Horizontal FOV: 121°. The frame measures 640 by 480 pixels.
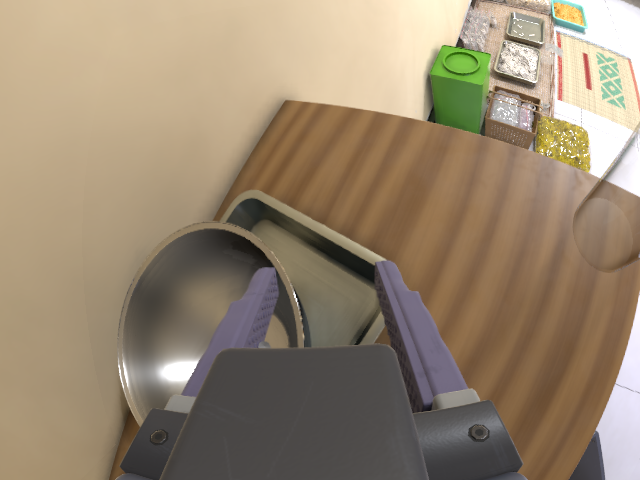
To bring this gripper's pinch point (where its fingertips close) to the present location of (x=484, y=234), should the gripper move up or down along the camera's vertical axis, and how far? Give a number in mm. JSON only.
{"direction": "up", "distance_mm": 28}

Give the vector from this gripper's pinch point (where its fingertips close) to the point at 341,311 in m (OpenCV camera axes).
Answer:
(0.022, 0.063, 0.184)

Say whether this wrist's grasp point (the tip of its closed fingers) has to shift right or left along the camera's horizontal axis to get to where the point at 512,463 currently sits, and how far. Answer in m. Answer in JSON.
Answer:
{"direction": "right", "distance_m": 0.033}

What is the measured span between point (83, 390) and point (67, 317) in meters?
0.144

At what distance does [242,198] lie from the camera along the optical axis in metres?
0.407

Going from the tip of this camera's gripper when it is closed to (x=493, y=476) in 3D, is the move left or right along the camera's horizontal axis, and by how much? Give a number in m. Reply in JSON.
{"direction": "right", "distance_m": 0.028}

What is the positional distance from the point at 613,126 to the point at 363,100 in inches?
59.34

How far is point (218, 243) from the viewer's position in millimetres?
336

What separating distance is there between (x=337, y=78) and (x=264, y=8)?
10.77 inches

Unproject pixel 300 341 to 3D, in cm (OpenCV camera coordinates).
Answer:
(-1.5, 8.0, 22.9)

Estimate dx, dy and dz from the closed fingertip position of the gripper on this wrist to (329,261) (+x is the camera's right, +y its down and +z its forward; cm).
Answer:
(0.9, 0.6, 21.0)

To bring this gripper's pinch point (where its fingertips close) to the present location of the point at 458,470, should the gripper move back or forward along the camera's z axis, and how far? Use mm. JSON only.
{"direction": "back", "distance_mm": 128}

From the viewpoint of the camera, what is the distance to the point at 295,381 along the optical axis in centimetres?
4.1

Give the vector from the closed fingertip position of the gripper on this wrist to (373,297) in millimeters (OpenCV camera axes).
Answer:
(59, 45, 176)

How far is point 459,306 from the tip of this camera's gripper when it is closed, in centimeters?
21.2

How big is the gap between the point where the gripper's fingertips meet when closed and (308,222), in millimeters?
193

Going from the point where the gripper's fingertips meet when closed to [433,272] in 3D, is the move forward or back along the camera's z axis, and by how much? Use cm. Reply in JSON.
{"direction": "forward", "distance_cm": 16.2}

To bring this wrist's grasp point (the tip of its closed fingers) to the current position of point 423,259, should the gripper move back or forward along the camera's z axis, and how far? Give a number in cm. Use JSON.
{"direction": "forward", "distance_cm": 17.1}

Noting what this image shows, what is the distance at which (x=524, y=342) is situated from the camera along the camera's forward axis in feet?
0.865

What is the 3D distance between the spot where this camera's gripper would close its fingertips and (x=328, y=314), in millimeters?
200
